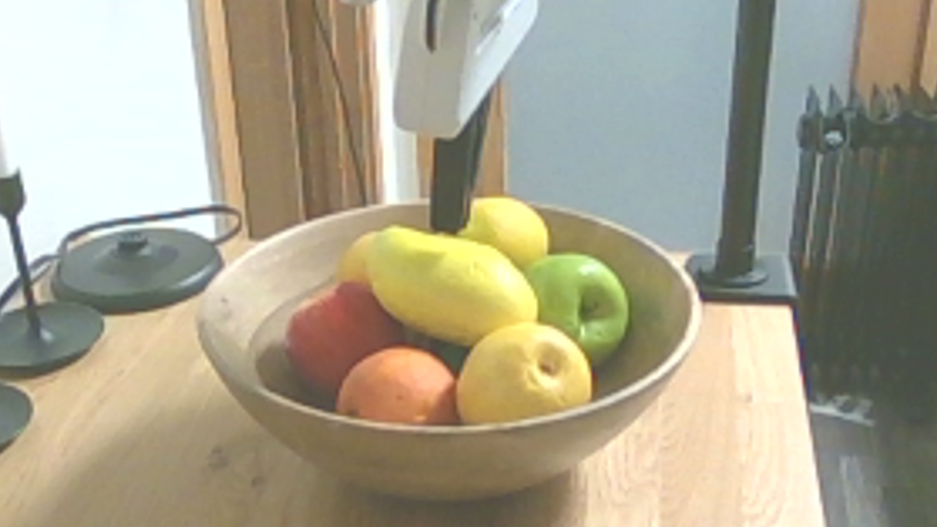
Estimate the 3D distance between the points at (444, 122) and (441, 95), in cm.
1.4
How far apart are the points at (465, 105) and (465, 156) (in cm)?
9.3
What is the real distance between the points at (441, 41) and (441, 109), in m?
0.034
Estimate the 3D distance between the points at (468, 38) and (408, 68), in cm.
3.4
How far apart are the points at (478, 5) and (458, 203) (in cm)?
16.3
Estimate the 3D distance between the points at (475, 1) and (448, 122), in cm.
6.1
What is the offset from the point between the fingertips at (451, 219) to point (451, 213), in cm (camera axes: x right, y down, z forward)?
-0.1, -0.3, -1.2
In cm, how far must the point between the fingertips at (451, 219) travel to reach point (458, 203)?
2.1
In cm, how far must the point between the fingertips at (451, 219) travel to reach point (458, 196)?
2.5
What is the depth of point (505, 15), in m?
0.722
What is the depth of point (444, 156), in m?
0.771
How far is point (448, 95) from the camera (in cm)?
66.0
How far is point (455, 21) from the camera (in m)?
0.644
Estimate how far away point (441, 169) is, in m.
0.778
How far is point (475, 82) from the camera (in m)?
0.685
